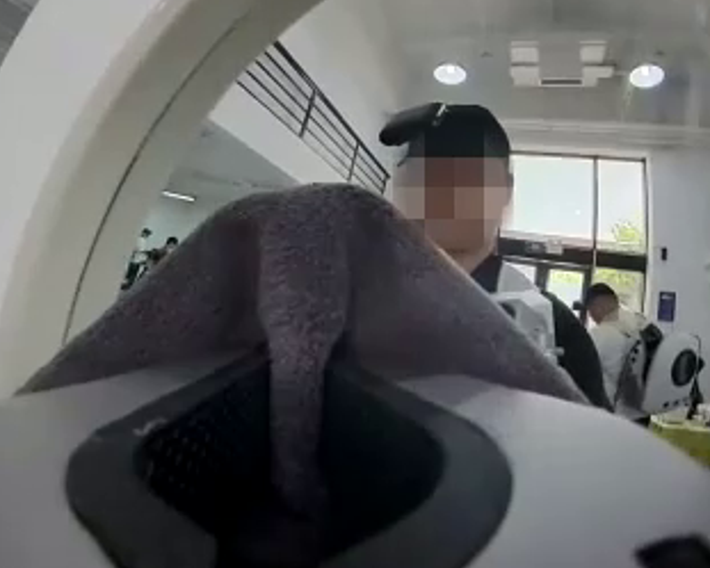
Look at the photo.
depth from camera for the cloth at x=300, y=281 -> 9 cm
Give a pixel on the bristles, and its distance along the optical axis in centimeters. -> I'd need a view that shows the bristles, and this one doesn't.
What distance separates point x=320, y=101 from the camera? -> 394 cm
